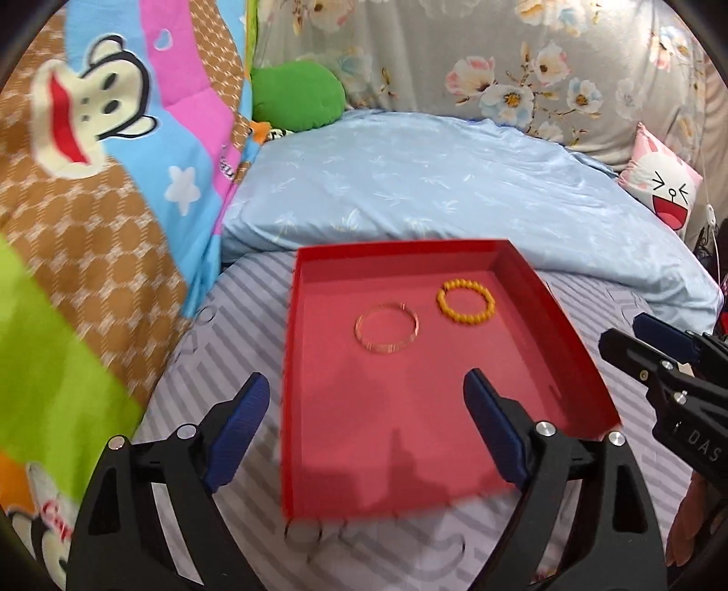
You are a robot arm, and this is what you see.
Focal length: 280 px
How far is it from the pale blue pillow at (432, 182) over to the shallow red tray at (291, 345)? [centimetres] No need to be exact. Answer: 37 cm
Which of the green plush at (295, 95) and the shallow red tray at (291, 345) is the camera farther from? Answer: the green plush
Is the pale blue pillow at (432, 182) located more distant from the camera compared to point (518, 228)? Reply YES or NO. Answer: YES
Need to know the nearer one: point (508, 487) or point (306, 298). Answer: point (508, 487)
Taking 10 cm as the threshold, is point (351, 379) beyond it from the camera? Reply YES or NO. Answer: YES
